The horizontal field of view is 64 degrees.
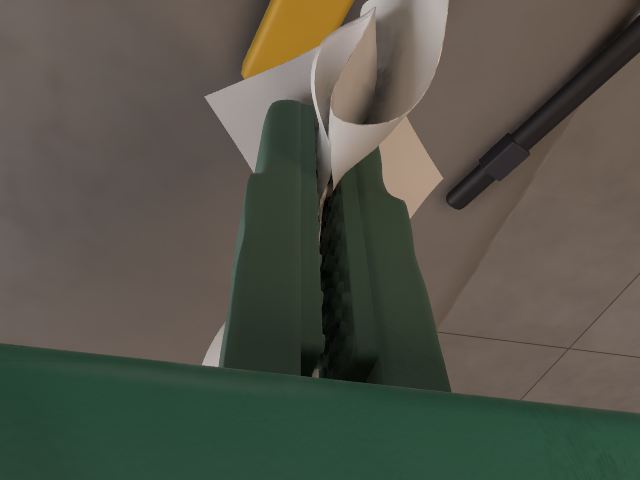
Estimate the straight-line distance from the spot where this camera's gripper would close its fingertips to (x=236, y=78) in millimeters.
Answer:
72

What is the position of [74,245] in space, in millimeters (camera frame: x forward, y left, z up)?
(258, 125, -3)

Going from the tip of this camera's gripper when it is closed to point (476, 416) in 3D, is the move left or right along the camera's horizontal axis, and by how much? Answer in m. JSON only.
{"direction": "right", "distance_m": 0.018}

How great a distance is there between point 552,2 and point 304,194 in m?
0.149

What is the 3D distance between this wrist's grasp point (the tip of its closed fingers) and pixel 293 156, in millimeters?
45

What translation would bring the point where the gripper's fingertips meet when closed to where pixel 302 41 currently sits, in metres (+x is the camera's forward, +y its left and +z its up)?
(0.033, 0.004, 0.032)

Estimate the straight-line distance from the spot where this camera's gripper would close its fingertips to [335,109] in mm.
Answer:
63

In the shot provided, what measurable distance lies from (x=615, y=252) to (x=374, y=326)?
4.849ft

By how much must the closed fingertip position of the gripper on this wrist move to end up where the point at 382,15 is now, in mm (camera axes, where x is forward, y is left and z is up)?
(-45, -14, 7)

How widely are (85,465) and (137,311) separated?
269mm

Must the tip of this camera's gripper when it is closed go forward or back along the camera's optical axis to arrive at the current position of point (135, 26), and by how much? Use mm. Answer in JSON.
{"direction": "forward", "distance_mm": 45}

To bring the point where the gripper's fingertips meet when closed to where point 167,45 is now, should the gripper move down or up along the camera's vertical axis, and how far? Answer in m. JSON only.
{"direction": "up", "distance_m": 0.037}

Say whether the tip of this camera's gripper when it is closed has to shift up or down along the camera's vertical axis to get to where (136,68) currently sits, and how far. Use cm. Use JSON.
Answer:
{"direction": "up", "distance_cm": 3.0}

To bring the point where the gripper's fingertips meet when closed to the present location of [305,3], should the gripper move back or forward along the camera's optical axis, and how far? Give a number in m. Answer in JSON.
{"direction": "forward", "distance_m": 0.025}

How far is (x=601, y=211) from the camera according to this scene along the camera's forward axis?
48.76 inches

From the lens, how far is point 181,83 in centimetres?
20.2

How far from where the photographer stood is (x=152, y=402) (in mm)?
45

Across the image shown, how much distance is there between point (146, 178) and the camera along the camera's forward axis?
0.232 m

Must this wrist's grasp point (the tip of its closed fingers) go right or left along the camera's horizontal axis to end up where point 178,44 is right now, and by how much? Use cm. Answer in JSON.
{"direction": "left", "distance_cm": 5.1}

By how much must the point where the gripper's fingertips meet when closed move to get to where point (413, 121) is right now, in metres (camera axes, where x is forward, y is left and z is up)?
(0.075, -0.042, 0.014)
